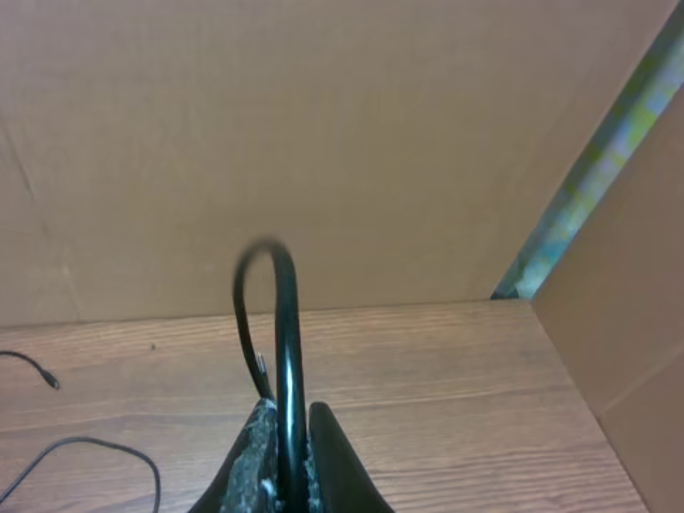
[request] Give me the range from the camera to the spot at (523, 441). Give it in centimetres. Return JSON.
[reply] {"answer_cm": 65.5}
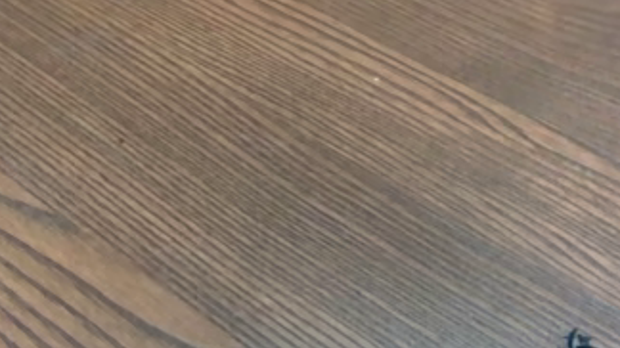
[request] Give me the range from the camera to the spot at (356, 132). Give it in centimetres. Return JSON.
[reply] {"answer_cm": 27.2}
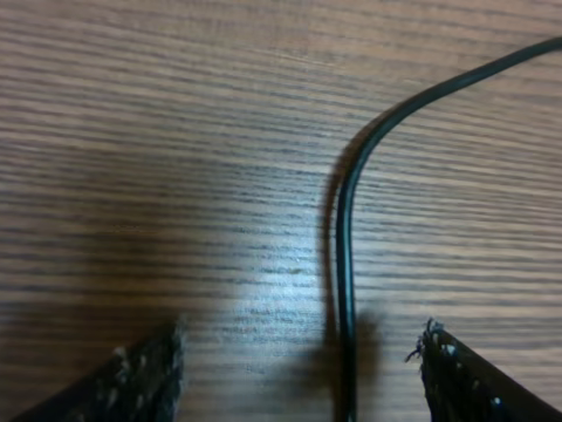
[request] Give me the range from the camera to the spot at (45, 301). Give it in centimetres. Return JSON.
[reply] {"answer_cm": 10.3}
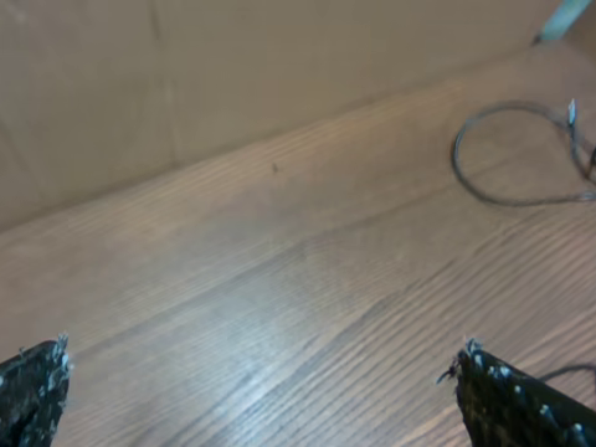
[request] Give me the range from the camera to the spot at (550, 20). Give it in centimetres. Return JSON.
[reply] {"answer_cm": 72.0}
